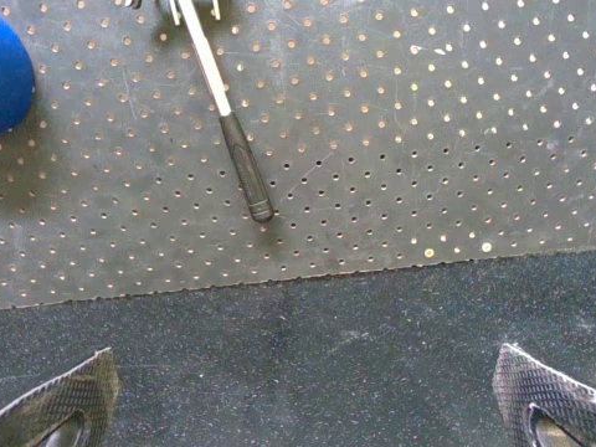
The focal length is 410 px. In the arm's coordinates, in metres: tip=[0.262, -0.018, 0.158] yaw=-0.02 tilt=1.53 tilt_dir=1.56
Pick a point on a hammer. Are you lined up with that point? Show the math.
Hammer: pixel (242, 162)
Spot straight below the gripper: below the picture
Error right in the picture: about -0.059 m
Error up in the picture: about 0.228 m
Picture right, in the arm's axes = (cos(yaw), sin(yaw)) = (cos(-0.02), sin(-0.02)) = (1.000, -0.020)
Picture up, in the arm's axes = (-sin(yaw), cos(yaw)) = (0.020, 1.000)
Move = error right * picture right + error up * picture up = -0.059 * (1.000, -0.020) + 0.228 * (0.020, 1.000) = (-0.054, 0.229) m
Goal = tip + move = (0.262, -0.018) + (-0.054, 0.229) = (0.208, 0.211) m
Distance to move = sqrt((-0.054)^2 + 0.229^2) = 0.235 m
Lined up (within 0.02 m)? 0.235 >= 0.02, so no
